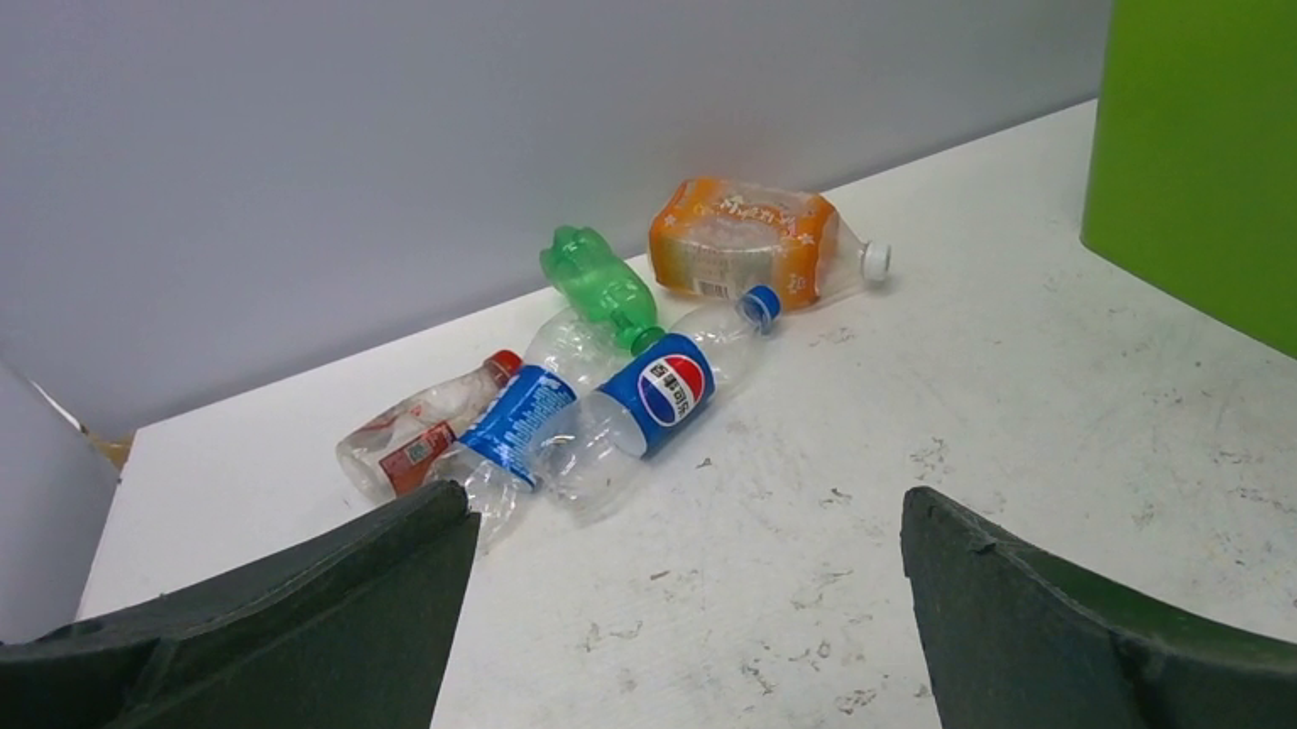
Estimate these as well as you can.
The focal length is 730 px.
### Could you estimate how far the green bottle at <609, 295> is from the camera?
59.4 centimeters

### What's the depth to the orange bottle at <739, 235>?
59.5 centimeters

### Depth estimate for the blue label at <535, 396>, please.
51.8 centimeters

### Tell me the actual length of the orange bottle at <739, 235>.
19.6 centimeters

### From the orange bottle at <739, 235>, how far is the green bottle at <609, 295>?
11.6 centimeters

